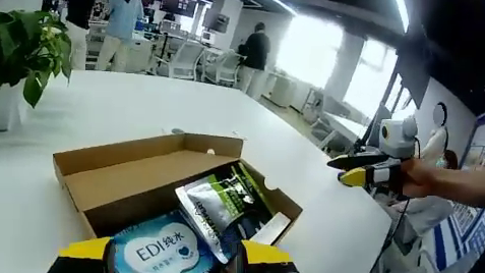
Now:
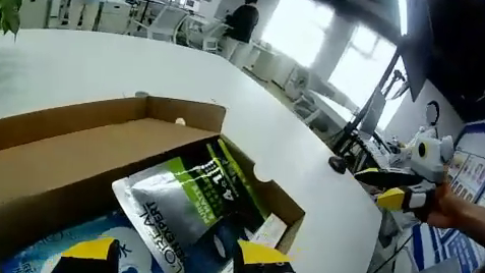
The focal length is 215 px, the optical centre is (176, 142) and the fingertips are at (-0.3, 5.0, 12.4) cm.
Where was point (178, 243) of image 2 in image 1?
[215, 227]
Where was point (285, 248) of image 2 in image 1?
[286, 231]
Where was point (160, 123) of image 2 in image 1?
[195, 153]
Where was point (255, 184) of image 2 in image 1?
[266, 192]
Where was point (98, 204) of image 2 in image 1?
[161, 206]
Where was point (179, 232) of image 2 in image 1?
[216, 220]
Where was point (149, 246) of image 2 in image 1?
[198, 228]
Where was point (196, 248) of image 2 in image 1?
[227, 231]
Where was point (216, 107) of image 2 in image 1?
[235, 140]
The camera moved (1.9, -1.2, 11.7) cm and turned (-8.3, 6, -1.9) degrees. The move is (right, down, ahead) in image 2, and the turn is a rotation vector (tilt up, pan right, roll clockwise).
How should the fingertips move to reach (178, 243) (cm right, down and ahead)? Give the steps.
Same point in image 1: (215, 227)
Lens distortion: small
Corrected for the turn = (215, 227) rotated by (8.3, -6, 1.9) degrees = (189, 193)
Parallax in y = 193 - 243 = -50 px
Pixels from centre = 193 - 142 = 51 px
Depth = (focal length × move down - pixels from centre × move ahead) / parallax = (215 × (-1.2) - 51 × 11.7) / (-50) = (-258 - 596.7) / (-50) = -854.7 / (-50) = 17.1 cm
Right of the camera ≈ 0.1 cm
Down from the camera ≈ 8.8 cm
From the fingertips = (right, down, depth) - fingertips = (0.1, 8.8, 17.1) - (-0.3, 5.0, 12.4) = (0.4, 3.8, 4.7) cm
Between the fingers? no
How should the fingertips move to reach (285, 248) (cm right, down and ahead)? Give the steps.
Same point in image 1: (286, 231)
Lens distortion: significant, but it mostly cancels in the depth
Corrected for the turn = (286, 231) rotated by (8.3, -6, 1.9) degrees = (252, 196)
Parallax in y = 196 - 248 = -52 px
Pixels from centre = 196 - 142 = 54 px
Depth = (focal length × move down - pixels from centre × move ahead) / parallax = (215 × (-1.2) - 54 × 11.7) / (-52) = (-258 - 631.8) / (-52) = -889.8 / (-52) = 17.1 cm
Right of the camera ≈ 10.5 cm
Down from the camera ≈ 10.3 cm
From the fingertips = (right, down, depth) - fingertips = (10.5, 10.3, 17.1) - (-0.3, 5.0, 12.4) = (10.8, 5.3, 4.7) cm
Between the fingers? no
